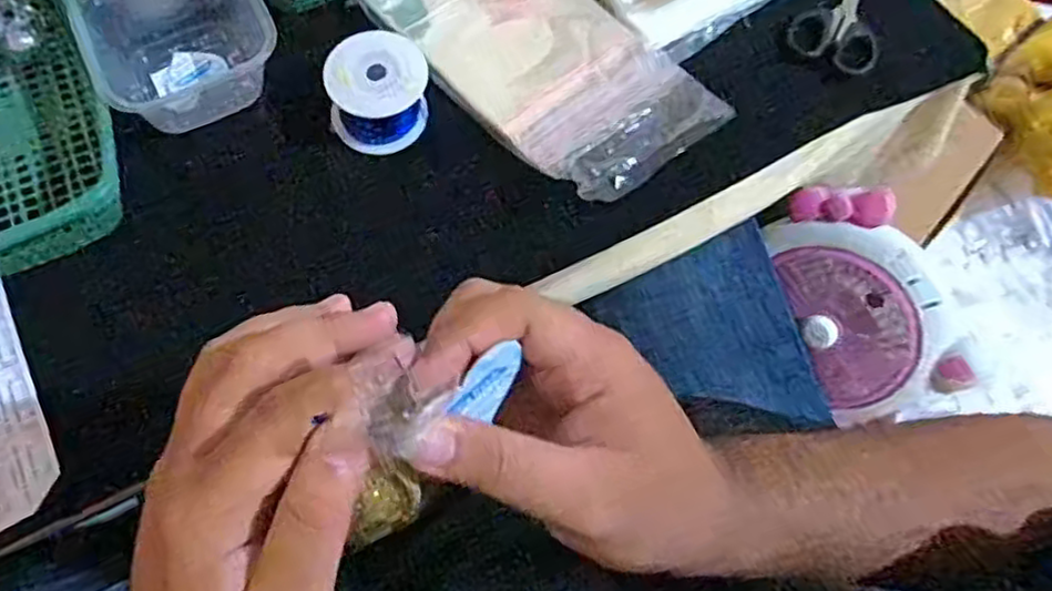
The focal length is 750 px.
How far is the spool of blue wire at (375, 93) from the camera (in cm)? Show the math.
Edge pixels: (375, 30), (375, 156)
Physical size ≈ 8.6 cm
Size in pixels = 156 - 30 = 126 px
Depth = focal length * physical size / size in pixels = 750 * 8.6 / 126 = 51.2 cm
